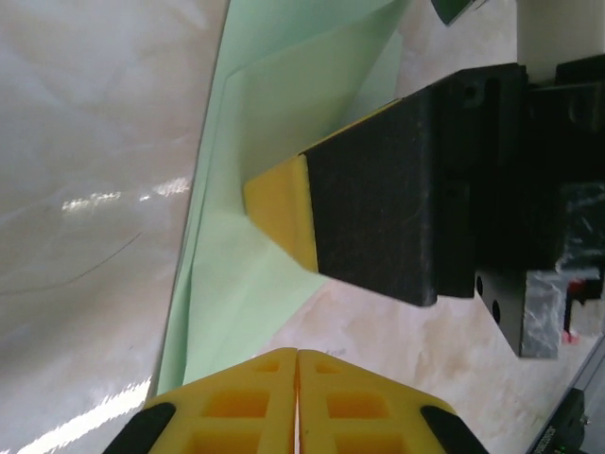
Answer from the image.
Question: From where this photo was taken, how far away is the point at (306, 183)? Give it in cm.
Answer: 10.0

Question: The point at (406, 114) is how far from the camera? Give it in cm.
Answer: 8.6

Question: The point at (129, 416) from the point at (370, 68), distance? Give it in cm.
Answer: 16.9

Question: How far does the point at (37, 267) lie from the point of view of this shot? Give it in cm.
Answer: 9.9

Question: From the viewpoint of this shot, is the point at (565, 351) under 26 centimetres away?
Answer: no

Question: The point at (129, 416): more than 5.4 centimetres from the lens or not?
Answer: yes

